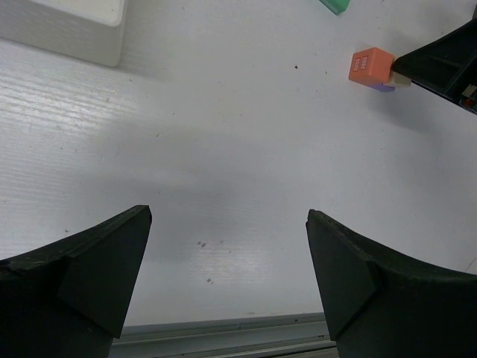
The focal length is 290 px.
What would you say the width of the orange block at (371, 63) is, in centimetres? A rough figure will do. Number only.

4

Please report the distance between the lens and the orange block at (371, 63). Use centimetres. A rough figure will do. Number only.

30

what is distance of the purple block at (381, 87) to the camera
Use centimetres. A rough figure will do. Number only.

33

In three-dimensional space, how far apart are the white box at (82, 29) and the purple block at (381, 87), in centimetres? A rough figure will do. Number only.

31

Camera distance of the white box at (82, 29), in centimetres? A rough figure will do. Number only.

16

